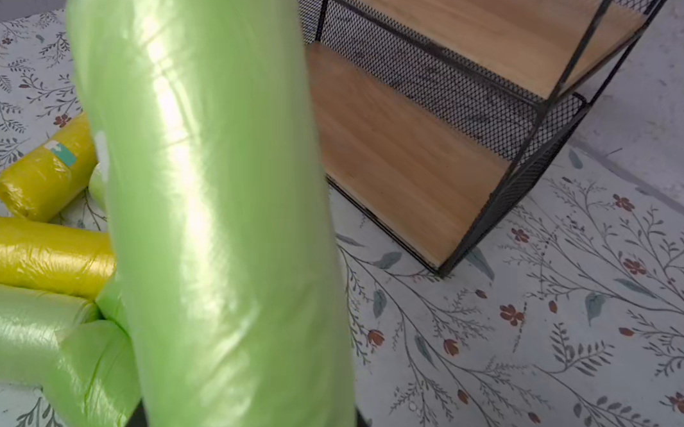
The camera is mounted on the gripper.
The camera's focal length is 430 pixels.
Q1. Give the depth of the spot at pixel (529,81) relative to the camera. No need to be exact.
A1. It's 26 centimetres away.

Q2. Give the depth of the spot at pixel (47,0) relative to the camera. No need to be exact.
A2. It's 56 centimetres away.

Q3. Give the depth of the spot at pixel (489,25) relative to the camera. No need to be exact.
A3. It's 30 centimetres away.

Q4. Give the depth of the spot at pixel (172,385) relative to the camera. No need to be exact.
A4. It's 6 centimetres away.

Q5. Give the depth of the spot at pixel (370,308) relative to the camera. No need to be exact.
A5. It's 35 centimetres away.

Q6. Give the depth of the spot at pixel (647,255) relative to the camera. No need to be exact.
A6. It's 45 centimetres away.

